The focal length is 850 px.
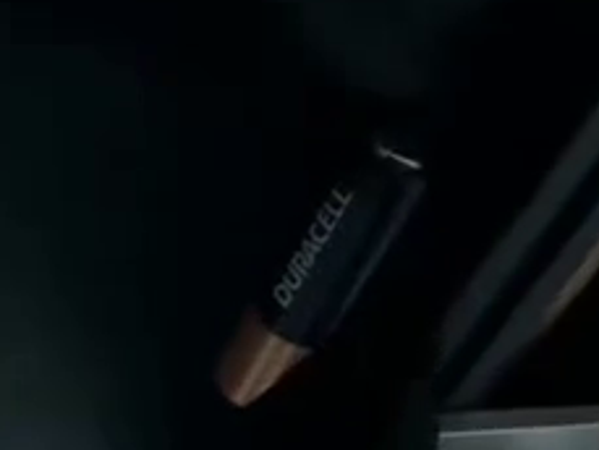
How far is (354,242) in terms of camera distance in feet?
0.394

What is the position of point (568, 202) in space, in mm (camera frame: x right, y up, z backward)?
(38, 3, -115)

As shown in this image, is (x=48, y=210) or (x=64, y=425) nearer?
(x=48, y=210)

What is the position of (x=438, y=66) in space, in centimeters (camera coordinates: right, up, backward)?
(1.9, 2.2, -11.5)

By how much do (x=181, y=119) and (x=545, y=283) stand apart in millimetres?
55

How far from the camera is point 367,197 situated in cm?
11.7

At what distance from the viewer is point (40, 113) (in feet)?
0.337

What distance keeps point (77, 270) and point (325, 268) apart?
0.110 feet

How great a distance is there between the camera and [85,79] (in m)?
0.101

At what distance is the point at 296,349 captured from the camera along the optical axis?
0.131 meters

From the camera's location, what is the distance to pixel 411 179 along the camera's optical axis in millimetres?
116

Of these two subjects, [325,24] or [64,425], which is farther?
[64,425]

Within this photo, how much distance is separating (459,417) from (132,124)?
7.1 centimetres

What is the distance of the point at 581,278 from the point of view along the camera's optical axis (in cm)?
12.4

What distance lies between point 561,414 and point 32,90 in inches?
4.13

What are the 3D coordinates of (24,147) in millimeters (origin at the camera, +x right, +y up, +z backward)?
(-32, 9, -105)

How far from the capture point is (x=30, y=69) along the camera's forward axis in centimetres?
9.8

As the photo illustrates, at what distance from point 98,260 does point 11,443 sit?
4.1 cm

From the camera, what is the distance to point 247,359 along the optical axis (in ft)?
0.431

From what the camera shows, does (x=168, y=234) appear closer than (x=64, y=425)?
Yes
